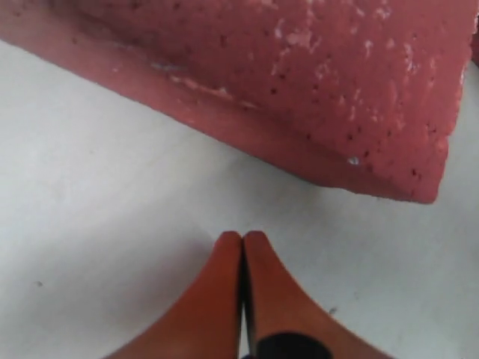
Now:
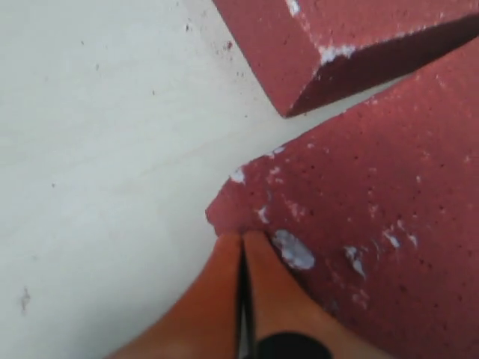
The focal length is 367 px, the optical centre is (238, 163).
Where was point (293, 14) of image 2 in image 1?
out of view
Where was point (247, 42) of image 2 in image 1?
out of view
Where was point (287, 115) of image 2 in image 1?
out of view
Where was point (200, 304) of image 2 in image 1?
on the gripper
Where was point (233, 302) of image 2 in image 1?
on the gripper
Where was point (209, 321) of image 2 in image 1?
on the gripper
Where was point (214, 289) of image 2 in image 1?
on the gripper
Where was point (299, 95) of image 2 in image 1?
out of view
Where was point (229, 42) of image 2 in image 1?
out of view
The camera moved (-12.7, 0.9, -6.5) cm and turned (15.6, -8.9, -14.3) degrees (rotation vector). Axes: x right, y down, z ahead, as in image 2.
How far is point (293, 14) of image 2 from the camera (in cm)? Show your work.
Match in image 1: out of view, so can't triangulate
Estimated depth ≈ 16.6 cm
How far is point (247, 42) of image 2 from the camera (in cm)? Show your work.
Match in image 1: out of view, so can't triangulate
Estimated depth ≈ 20.2 cm
